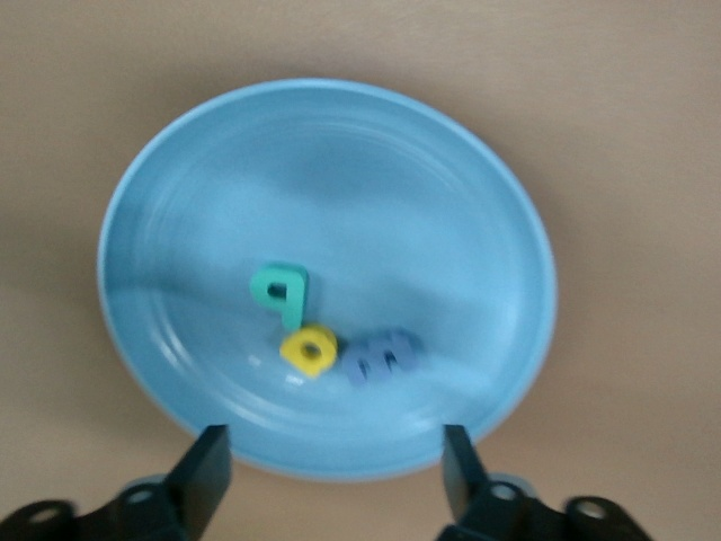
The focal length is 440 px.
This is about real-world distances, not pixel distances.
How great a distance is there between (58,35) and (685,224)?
0.895ft

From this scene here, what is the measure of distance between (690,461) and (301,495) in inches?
9.29

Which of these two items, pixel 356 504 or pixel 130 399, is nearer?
pixel 130 399

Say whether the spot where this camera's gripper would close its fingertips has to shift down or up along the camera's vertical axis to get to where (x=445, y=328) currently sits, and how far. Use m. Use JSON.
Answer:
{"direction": "up", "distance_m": 0.036}

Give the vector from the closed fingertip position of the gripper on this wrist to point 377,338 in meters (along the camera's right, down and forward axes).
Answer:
(0.017, -0.031, 0.053)

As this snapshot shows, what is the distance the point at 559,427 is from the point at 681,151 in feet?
0.509

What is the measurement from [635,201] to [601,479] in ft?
0.578

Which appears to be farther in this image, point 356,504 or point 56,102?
point 356,504

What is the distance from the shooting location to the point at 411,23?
16.3 centimetres

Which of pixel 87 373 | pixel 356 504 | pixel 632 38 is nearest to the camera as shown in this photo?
pixel 632 38

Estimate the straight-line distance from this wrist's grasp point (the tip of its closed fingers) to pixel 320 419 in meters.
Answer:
0.077

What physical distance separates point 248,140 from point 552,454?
23.9 centimetres

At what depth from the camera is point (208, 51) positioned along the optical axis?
169 millimetres

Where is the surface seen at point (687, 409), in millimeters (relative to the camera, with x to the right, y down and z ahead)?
(179, 74, 239)

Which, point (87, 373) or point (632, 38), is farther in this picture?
point (87, 373)

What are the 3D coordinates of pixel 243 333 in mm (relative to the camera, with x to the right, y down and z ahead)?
(-60, 29, 218)

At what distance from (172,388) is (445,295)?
5.66 inches

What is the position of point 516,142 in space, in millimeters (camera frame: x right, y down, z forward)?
(63, -55, 181)

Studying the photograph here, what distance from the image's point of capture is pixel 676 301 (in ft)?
0.689

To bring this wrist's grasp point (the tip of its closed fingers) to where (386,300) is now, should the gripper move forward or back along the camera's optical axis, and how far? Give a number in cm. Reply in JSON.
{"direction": "forward", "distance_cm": 4.5}

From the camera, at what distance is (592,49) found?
0.540ft

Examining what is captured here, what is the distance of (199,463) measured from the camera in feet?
0.416

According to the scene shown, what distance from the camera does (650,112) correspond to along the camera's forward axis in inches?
6.83

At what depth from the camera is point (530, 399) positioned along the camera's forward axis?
23.9cm

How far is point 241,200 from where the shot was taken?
0.620 feet

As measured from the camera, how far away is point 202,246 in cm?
19.7

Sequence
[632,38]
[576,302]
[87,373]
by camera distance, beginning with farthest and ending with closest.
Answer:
[87,373] > [576,302] > [632,38]
